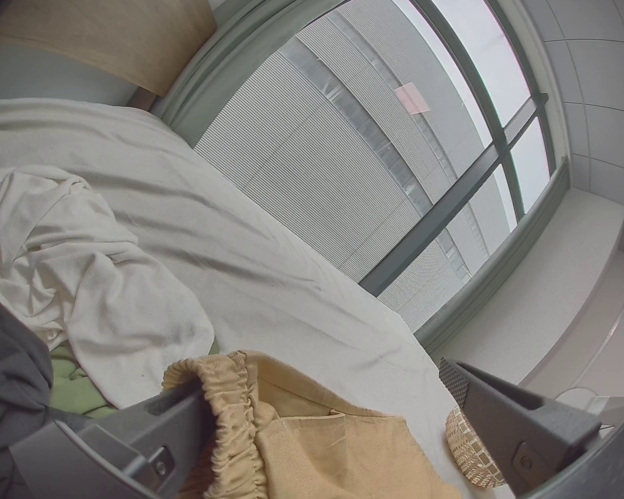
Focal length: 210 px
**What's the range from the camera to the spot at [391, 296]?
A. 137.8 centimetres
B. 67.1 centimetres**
A

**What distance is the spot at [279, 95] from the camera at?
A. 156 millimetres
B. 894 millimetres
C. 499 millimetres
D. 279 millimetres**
B

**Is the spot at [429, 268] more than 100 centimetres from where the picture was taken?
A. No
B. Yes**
B

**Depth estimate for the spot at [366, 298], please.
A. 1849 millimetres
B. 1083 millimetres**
B

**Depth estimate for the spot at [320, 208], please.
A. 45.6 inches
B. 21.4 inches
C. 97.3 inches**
A

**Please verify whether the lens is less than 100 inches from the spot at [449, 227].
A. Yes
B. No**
A

